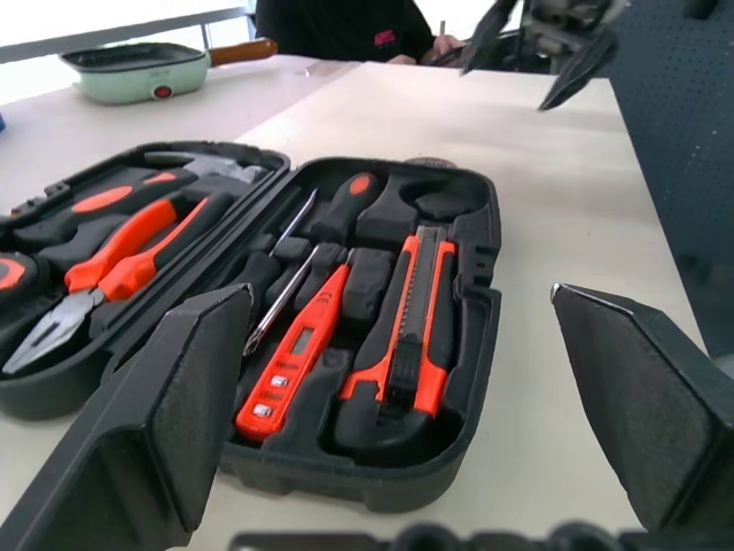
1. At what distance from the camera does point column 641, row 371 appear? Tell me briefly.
Roughly 2.8 inches.
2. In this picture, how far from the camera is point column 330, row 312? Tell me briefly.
8.2 inches.
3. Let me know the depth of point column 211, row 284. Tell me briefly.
Approximately 8.9 inches.
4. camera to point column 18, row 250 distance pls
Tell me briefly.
10.0 inches, roughly.
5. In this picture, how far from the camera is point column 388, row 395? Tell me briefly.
Roughly 6.8 inches.
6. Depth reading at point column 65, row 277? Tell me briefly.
Roughly 8.7 inches.
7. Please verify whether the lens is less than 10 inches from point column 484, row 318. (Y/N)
Y
